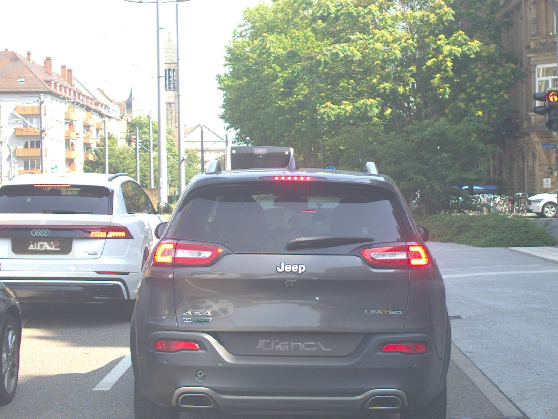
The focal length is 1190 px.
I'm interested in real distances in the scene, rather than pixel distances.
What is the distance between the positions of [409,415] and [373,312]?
676 mm

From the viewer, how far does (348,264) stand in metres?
6.33

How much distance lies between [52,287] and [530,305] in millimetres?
5857

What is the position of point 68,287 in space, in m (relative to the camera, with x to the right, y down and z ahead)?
(-2.20, 0.81, 12.53)

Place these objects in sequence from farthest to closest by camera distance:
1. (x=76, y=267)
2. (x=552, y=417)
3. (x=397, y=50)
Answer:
(x=397, y=50)
(x=76, y=267)
(x=552, y=417)

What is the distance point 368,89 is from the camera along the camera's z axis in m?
64.6

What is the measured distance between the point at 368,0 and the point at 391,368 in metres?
63.4

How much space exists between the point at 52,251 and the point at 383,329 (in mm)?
6893

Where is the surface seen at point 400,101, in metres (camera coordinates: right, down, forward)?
(6.38, -5.66, 62.87)

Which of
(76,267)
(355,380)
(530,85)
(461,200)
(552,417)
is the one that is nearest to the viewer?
(355,380)

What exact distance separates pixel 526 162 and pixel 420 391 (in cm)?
6468

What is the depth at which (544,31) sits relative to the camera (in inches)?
2401

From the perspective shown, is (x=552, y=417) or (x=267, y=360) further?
(x=552, y=417)

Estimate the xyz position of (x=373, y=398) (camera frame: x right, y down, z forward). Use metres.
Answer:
(0.50, 0.99, 6.32)

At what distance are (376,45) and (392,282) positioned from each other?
5690 centimetres

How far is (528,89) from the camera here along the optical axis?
6882 cm

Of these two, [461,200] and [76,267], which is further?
[461,200]

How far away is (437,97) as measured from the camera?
217ft

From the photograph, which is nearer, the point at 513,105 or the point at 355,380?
the point at 355,380

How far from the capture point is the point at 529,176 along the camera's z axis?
68538mm

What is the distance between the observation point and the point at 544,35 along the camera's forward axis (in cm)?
6100

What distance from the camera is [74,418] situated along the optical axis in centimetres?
796

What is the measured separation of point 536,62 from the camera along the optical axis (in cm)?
6460
